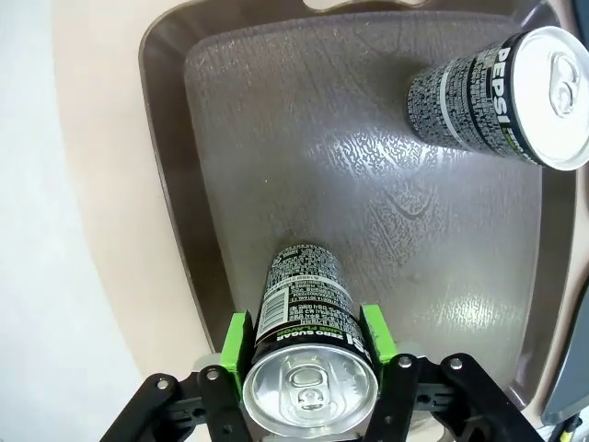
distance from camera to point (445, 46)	18.3 centimeters
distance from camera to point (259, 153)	20.6 centimeters
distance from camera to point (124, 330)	25.1 centimeters
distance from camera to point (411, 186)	21.1 centimeters
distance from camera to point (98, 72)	19.0 centimeters
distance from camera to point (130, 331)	25.1 centimeters
